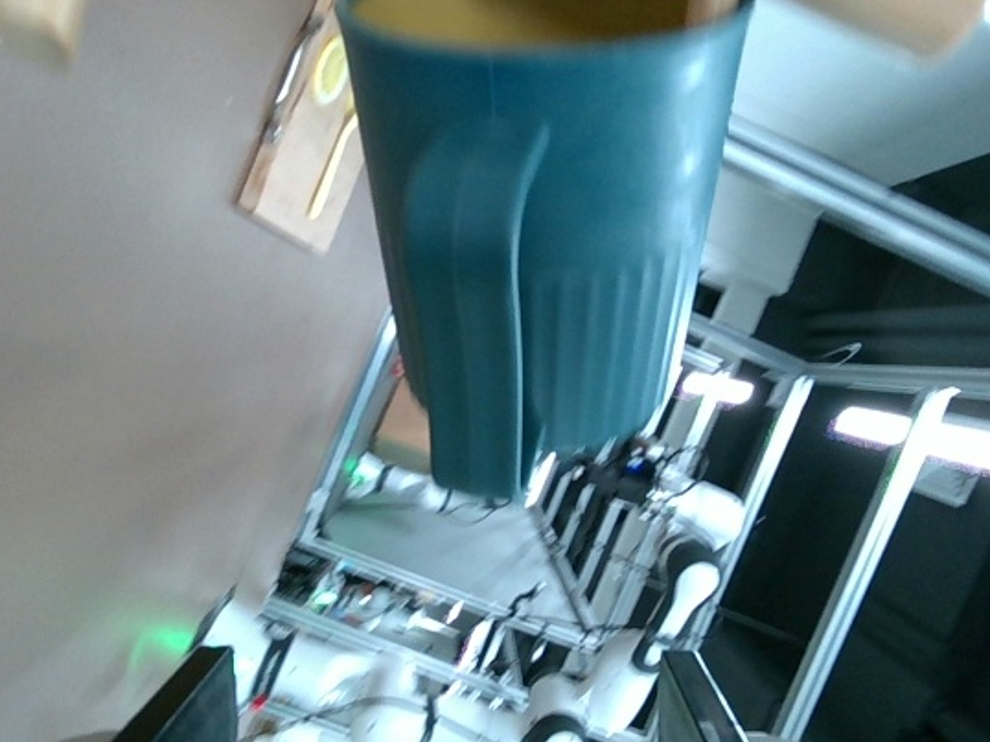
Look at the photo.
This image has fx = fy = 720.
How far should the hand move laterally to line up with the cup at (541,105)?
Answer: I'd say 1.9cm to the right.
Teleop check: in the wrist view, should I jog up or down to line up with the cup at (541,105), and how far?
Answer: Estimate: 12.1cm up.
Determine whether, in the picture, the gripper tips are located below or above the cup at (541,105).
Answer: The gripper tips appear below the cup at (541,105) in the picture.
